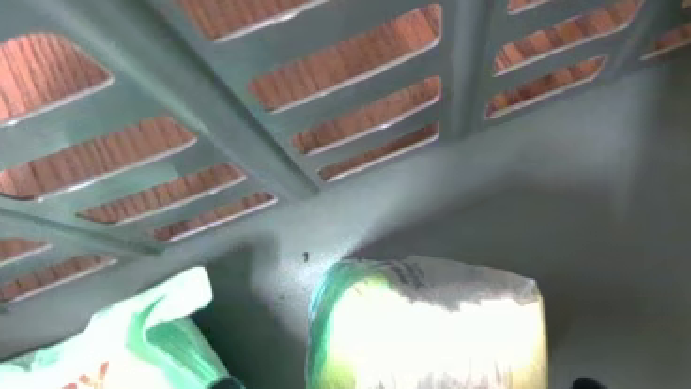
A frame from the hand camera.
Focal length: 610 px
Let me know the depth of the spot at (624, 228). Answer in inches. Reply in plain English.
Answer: 5.6 in from the camera.
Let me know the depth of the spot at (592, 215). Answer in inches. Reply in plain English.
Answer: 5.6 in from the camera.
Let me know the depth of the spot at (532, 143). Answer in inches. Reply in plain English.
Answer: 5.6 in from the camera.
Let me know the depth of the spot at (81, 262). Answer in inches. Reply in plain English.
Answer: 5.3 in from the camera.
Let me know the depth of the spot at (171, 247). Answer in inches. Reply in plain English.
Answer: 5.4 in from the camera.
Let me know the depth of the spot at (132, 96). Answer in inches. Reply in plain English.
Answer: 2.7 in from the camera.
